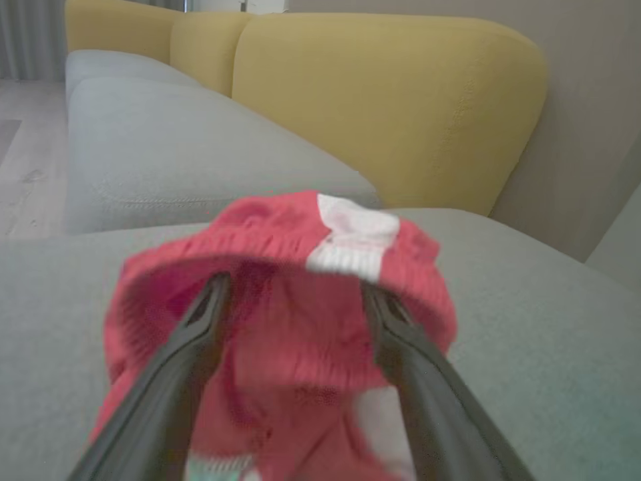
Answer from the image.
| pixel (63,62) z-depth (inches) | 100.8 |
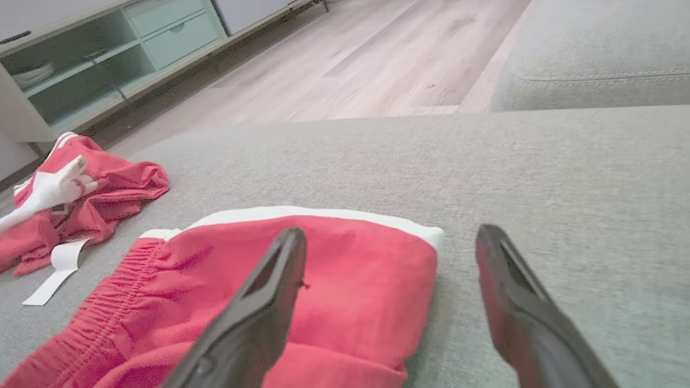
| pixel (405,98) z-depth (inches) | 53.7 |
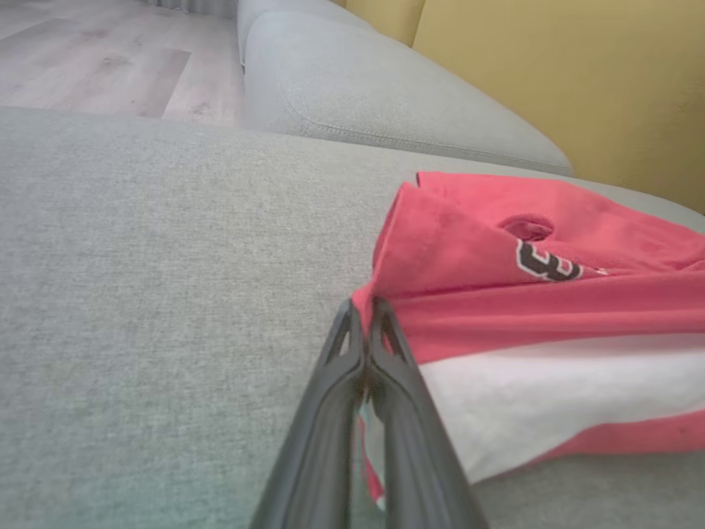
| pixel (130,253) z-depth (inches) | 6.0 |
